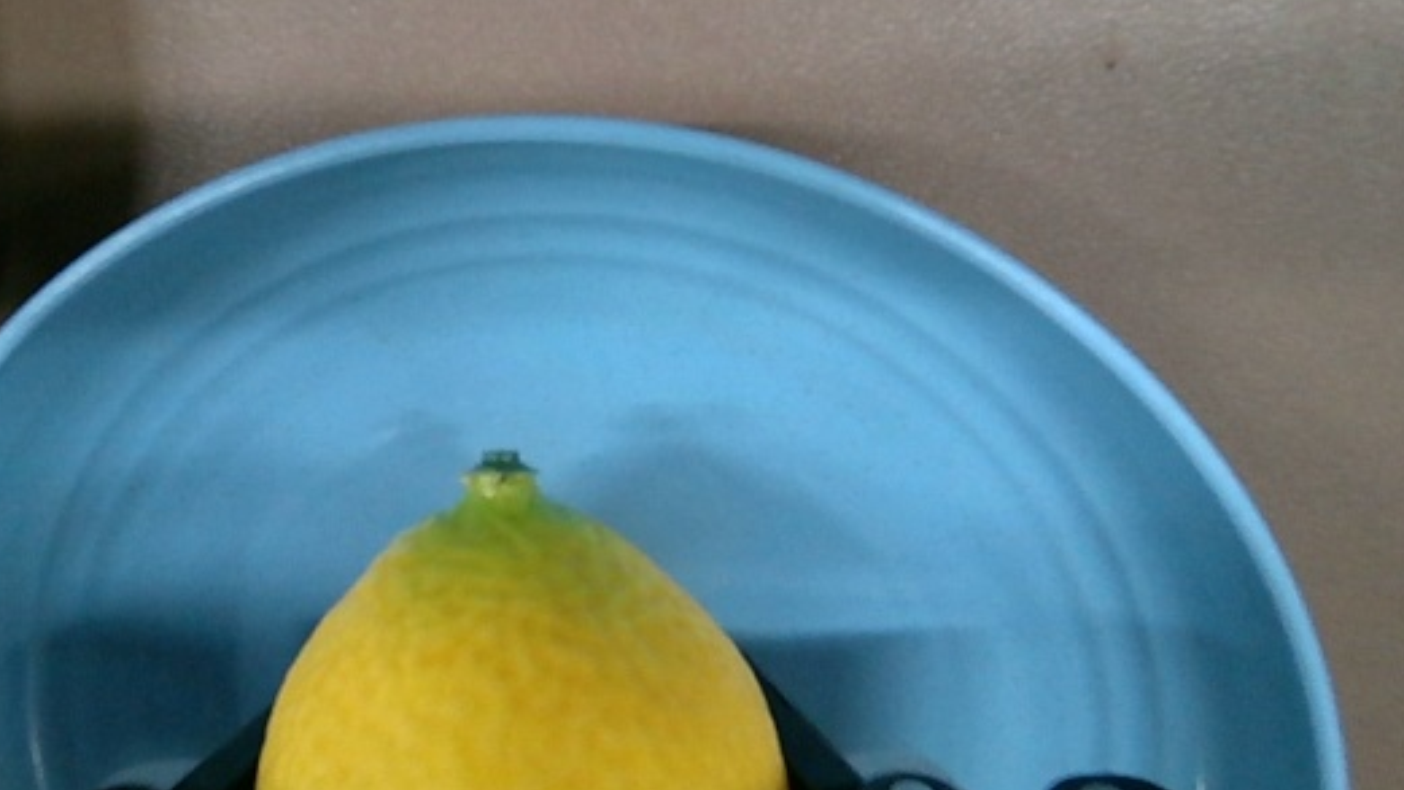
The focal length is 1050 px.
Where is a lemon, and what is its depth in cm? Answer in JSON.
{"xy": [524, 740], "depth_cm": 9.8}
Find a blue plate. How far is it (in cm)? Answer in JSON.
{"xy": [947, 510], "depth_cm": 13.9}
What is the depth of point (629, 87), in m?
0.142
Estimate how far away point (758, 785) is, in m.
0.104
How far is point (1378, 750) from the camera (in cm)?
15.3
